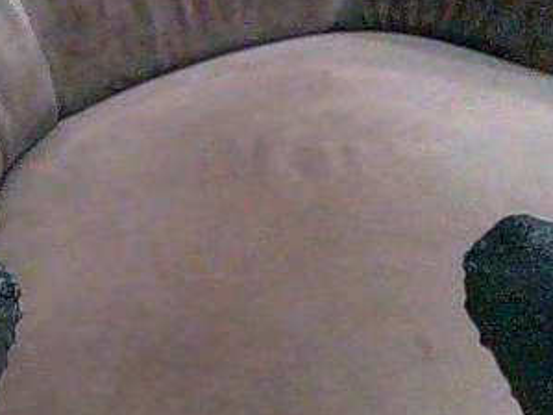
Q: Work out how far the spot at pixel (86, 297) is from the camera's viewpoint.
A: roughly 0.522 m
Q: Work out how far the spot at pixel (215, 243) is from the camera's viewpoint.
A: roughly 0.551 m
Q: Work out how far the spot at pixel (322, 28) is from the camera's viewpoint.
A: roughly 0.796 m
